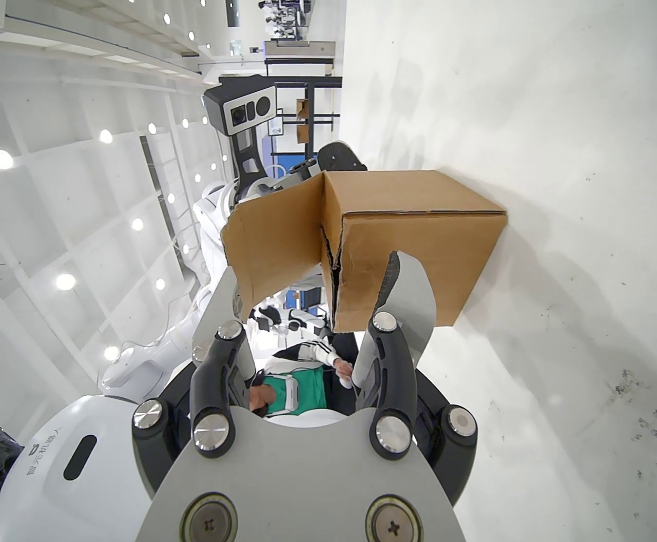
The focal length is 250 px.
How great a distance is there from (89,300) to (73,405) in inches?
150.53

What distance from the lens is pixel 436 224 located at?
4.50 inches

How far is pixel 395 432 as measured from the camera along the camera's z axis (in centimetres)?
5.6

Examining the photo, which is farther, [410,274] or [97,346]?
[97,346]

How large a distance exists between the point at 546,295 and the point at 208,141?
6595mm

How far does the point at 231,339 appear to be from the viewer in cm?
8.5

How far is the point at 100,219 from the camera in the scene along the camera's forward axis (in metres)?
3.437

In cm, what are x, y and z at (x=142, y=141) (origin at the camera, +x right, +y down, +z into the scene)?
(-282.9, -216.3, 412.1)

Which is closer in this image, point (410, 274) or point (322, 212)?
point (410, 274)

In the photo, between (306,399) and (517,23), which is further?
(306,399)

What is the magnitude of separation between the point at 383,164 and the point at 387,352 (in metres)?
0.264

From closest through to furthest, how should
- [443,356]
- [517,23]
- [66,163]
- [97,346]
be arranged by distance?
1. [517,23]
2. [443,356]
3. [66,163]
4. [97,346]

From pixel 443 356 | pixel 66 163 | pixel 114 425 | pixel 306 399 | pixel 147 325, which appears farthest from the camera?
pixel 147 325

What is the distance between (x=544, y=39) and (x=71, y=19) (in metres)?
5.036

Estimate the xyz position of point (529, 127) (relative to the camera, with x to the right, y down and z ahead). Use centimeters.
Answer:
(9.5, -6.0, 9.5)

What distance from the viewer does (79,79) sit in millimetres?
3048

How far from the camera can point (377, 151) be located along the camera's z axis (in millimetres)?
303

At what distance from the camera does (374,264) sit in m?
0.125

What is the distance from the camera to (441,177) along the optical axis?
155 mm

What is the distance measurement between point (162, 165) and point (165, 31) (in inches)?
88.94

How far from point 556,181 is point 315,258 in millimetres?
151

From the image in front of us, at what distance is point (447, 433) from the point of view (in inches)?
2.47

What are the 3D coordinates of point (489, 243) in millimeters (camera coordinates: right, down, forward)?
(92, -13, 120)
